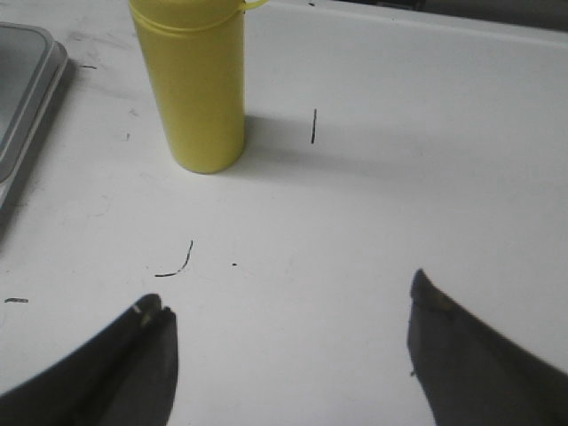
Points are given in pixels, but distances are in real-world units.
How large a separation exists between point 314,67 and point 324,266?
200mm

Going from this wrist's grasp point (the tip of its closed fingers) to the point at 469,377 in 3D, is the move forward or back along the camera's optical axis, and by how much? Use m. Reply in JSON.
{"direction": "back", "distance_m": 0.034}

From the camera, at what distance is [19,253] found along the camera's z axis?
314mm

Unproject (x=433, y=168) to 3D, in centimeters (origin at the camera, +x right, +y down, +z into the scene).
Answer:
(13.1, -3.0, 37.7)

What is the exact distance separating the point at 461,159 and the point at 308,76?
6.20 inches

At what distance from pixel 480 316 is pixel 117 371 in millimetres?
298

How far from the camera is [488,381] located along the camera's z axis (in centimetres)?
7.5

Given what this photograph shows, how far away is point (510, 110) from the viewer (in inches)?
16.30

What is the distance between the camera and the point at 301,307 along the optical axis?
0.312 m

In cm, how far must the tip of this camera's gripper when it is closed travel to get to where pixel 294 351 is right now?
19.4

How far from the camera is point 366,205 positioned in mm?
355

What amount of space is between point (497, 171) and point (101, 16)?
395 mm

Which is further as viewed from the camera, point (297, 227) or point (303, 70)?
point (303, 70)

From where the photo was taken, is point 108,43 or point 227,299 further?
point 108,43

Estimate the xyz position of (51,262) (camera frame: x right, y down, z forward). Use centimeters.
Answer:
(-16.3, 4.2, 31.3)

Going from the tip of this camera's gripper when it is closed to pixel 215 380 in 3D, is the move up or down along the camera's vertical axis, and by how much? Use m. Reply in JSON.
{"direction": "down", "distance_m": 0.084}

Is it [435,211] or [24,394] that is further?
[435,211]

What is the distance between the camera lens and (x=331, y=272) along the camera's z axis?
32.6cm

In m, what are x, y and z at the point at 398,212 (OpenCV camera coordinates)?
(0.095, 0.008, 0.355)

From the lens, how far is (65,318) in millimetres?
297

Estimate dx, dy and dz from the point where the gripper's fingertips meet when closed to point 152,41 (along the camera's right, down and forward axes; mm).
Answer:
(-74, -120, 125)

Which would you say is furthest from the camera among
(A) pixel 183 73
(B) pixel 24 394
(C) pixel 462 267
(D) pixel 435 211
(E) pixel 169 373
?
(D) pixel 435 211

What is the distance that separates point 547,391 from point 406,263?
0.273 m

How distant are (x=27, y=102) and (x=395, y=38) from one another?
1.116ft

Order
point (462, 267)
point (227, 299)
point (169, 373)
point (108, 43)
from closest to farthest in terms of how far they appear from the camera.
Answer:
point (169, 373) → point (227, 299) → point (462, 267) → point (108, 43)

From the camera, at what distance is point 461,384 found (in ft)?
0.281

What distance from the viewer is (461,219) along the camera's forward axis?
1.166ft
